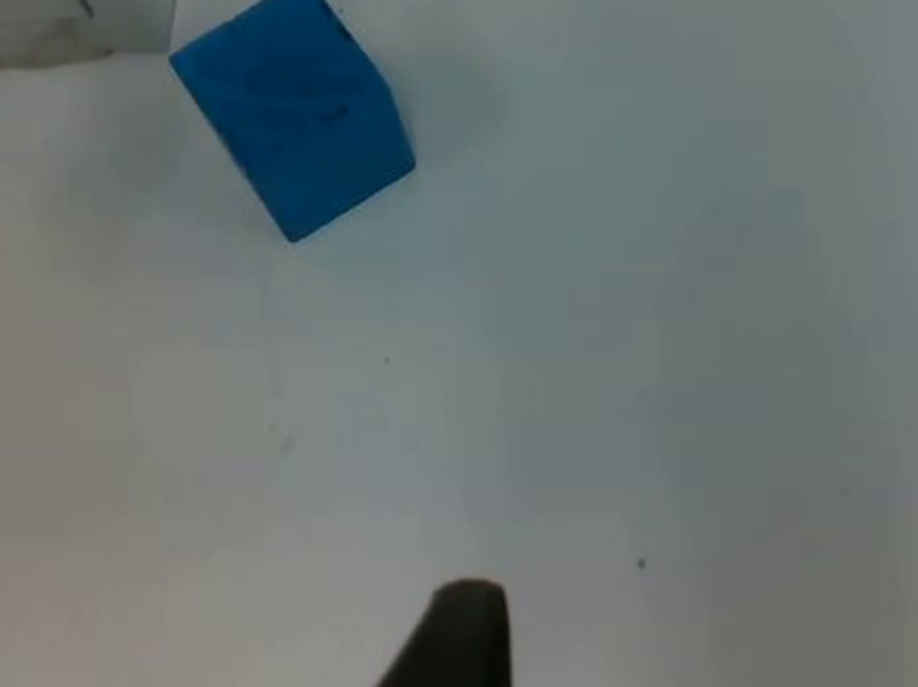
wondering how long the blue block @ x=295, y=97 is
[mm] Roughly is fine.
about 68 millimetres
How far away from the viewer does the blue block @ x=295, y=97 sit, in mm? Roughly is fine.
about 378 millimetres
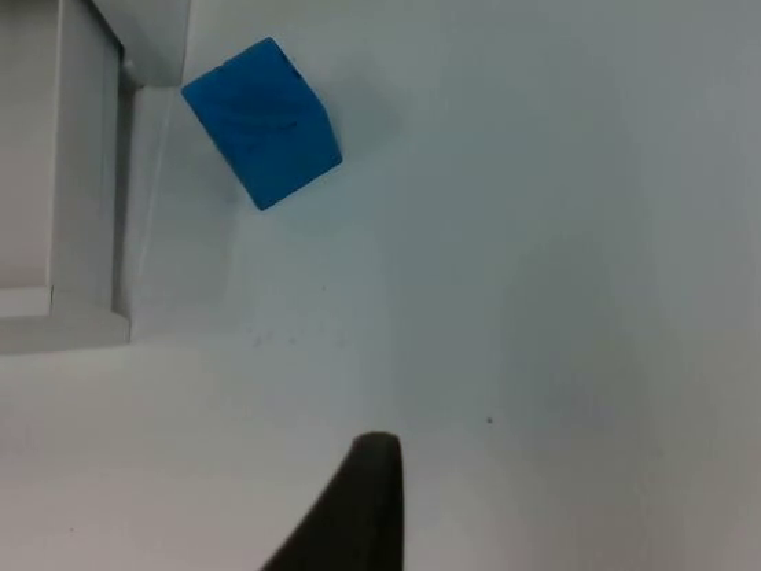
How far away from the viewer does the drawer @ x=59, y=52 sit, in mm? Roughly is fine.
about 357 millimetres
